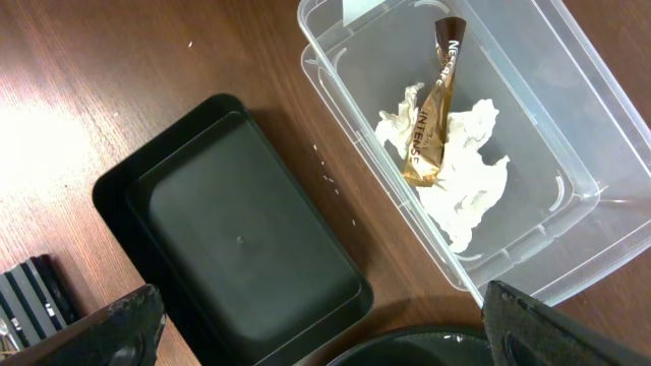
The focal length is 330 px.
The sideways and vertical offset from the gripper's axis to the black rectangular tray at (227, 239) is 0.11 meters left and 0.15 meters down.
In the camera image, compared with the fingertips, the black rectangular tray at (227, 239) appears higher.
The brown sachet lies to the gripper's right.
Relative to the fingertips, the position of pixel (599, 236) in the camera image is higher.
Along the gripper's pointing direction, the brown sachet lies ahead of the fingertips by 0.24 meters.
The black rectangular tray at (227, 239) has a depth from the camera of 0.37 meters.
